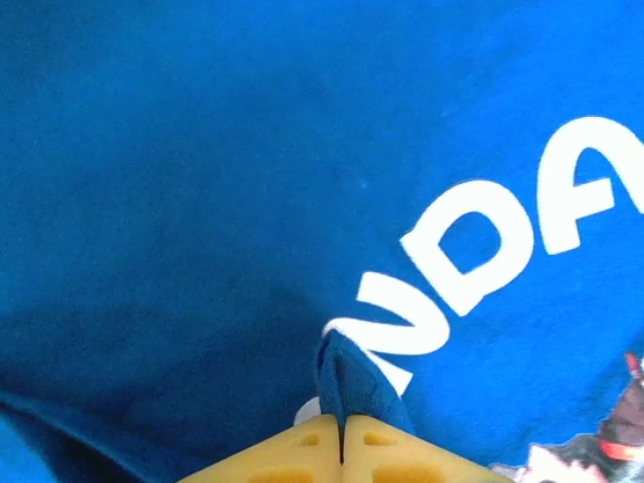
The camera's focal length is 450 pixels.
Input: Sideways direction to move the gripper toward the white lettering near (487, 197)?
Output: right
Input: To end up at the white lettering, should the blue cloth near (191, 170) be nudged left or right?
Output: right
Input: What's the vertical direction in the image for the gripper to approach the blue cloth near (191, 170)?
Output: up
